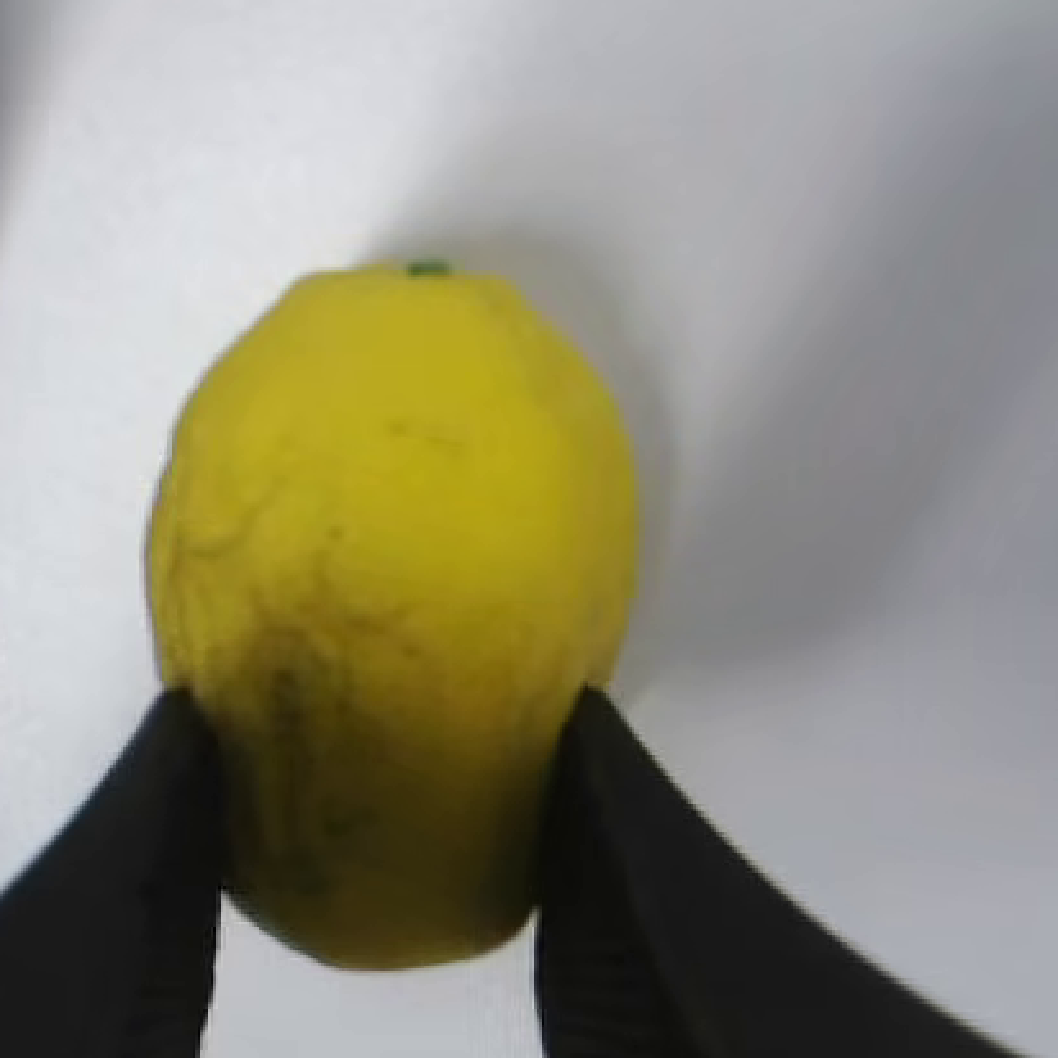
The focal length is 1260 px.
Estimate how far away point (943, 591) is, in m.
0.13
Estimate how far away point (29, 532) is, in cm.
14.6
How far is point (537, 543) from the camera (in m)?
0.10
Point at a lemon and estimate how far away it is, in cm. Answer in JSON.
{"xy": [396, 525], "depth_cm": 10.1}
